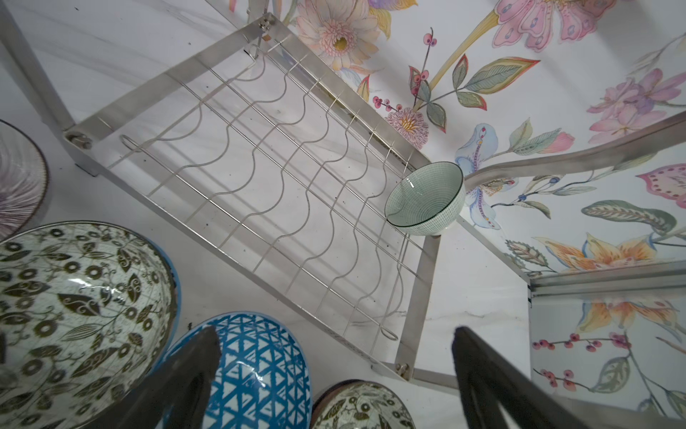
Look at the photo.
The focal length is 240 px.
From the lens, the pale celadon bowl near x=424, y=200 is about 13.6 in away.
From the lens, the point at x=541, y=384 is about 18.4 in away.
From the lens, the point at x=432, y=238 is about 13.5 in away.
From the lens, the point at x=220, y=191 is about 11.2 in away.
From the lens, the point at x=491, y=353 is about 3.0 in away.
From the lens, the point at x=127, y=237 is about 6.9 in away.
